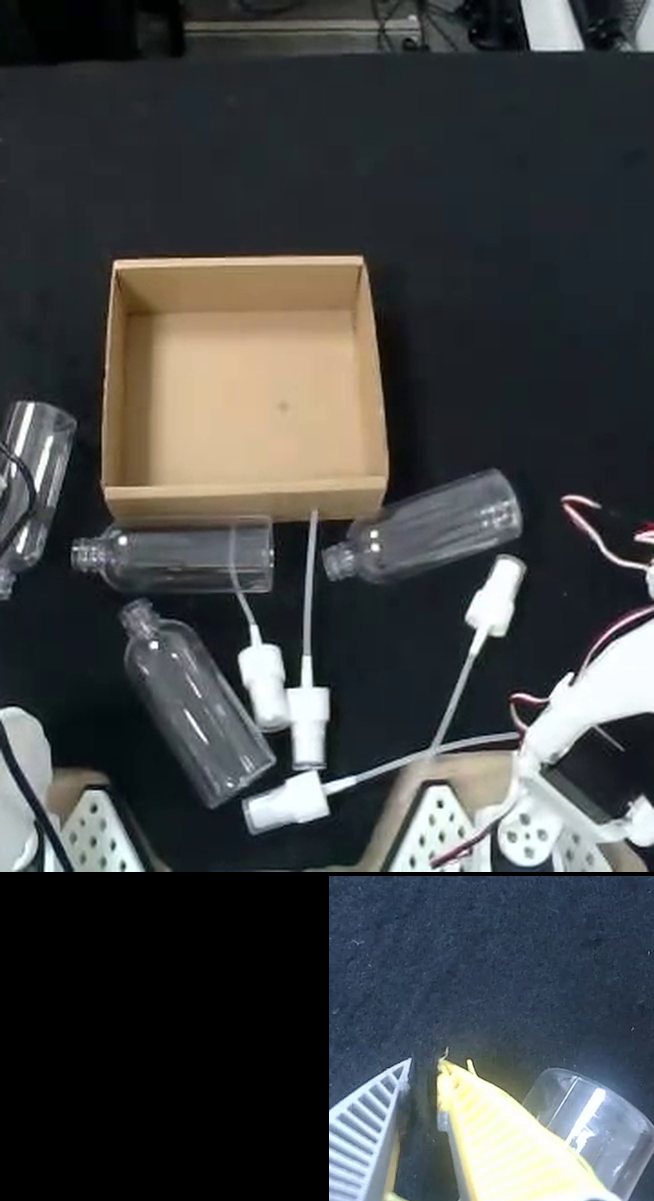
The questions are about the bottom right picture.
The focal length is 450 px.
For this photo, is the uncapped bottle near [589, 1126] or the spot at pixel [355, 963] closer to the camera?
A. the uncapped bottle near [589, 1126]
B. the spot at pixel [355, 963]
A
I need to know: is the spot at pixel [341, 1187] over 2 inches from the camera?
A. Yes
B. No
A
Work out how far the spot at pixel [455, 1087] is from the camera's viewpoint.
A. 5 inches
B. 3 inches
C. 2 inches
D. 1 inch
A
Pick the nearer of the spot at pixel [497, 892] and the spot at pixel [582, 1106].
A. the spot at pixel [497, 892]
B. the spot at pixel [582, 1106]
B
Can you tell how far the spot at pixel [445, 898] is from the camera?
A. 7 inches
B. 15 inches
A
Along the viewing direction, how far away is the spot at pixel [632, 1084]?
A. 2 inches
B. 4 inches
C. 7 inches
C
